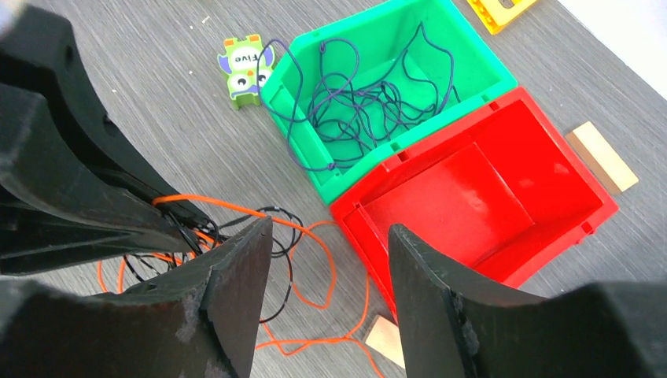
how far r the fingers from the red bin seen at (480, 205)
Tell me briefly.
Around 8.8 inches to the red bin seen at (480, 205).
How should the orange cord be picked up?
Gently, untangling it from the black cord
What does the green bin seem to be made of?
Plastic
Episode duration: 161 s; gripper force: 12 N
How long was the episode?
161 s
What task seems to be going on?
Sorting cords into bins
